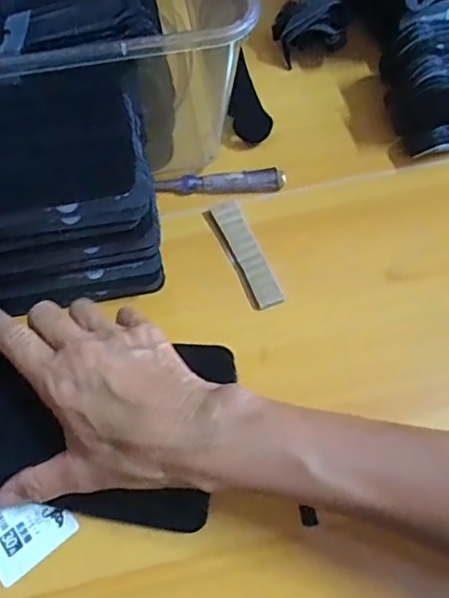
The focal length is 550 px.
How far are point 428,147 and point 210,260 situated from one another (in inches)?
7.17

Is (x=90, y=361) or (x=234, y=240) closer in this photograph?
(x=90, y=361)

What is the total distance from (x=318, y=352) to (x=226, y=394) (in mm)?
102

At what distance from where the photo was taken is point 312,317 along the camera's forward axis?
1.214ft

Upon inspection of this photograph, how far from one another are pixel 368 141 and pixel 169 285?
19.4 cm

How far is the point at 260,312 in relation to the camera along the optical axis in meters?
0.372

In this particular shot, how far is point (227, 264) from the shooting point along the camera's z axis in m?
0.388

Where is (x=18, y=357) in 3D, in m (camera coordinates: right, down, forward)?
(-0.112, 0.032, 0.299)

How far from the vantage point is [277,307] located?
37.0cm

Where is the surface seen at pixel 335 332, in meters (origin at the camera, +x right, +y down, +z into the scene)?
(0.073, 0.022, 0.369)

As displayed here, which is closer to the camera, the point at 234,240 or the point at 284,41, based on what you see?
the point at 234,240

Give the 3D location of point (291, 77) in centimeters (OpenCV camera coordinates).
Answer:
(5.6, -18.6, 46.0)

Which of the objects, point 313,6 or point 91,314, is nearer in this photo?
point 91,314

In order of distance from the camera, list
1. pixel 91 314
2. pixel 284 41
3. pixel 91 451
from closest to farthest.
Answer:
pixel 91 451 → pixel 91 314 → pixel 284 41

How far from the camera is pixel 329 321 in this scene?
0.372 m

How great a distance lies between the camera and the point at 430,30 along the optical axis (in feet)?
1.321

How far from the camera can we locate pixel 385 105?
1.423 ft

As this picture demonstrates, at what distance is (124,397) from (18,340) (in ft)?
0.235

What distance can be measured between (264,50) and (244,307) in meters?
0.237

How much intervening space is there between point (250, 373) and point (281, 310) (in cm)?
4.7

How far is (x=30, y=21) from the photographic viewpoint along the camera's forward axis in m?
0.380

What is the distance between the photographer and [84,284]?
0.364m

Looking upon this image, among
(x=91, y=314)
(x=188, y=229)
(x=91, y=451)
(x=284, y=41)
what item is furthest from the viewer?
(x=284, y=41)
